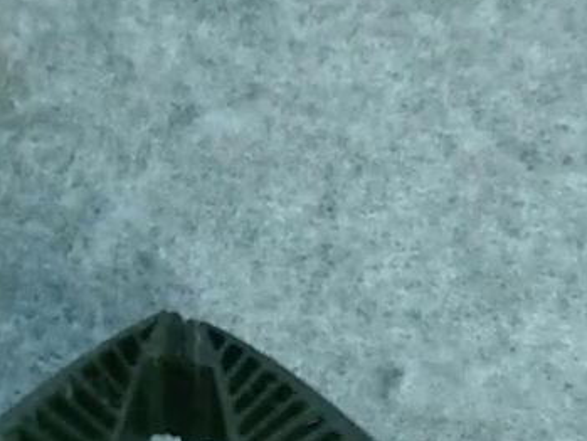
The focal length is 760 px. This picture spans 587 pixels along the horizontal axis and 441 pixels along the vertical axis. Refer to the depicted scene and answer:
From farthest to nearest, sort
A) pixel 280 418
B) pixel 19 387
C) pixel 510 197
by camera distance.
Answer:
1. pixel 510 197
2. pixel 19 387
3. pixel 280 418

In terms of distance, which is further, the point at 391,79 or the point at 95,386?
the point at 391,79

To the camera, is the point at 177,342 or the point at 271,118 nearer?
the point at 177,342

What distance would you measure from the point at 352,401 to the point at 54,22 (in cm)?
9.8

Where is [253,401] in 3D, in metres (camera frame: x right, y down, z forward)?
(-0.006, 0.025, 0.107)

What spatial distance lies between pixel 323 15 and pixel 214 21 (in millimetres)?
24

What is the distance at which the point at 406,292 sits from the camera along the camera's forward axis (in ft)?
0.501

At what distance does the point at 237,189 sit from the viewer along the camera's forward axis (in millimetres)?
152

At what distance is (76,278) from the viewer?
5.69 inches

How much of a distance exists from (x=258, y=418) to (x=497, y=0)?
112 millimetres

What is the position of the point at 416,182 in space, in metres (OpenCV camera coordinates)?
(0.025, -0.008, 0.158)

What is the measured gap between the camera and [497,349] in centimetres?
15.3

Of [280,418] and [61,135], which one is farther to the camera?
[61,135]

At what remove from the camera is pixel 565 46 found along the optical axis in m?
0.169

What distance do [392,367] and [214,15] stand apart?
8.1cm

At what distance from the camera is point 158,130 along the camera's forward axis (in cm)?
15.3

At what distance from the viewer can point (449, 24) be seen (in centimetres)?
16.7

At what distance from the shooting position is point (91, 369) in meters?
0.110

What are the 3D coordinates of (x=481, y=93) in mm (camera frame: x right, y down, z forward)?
(40, -27, 164)

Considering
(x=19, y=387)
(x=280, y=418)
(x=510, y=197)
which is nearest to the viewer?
(x=280, y=418)

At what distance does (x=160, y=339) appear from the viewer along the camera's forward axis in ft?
0.380

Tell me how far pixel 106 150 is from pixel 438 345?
76 millimetres

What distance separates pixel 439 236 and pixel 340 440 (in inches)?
2.62
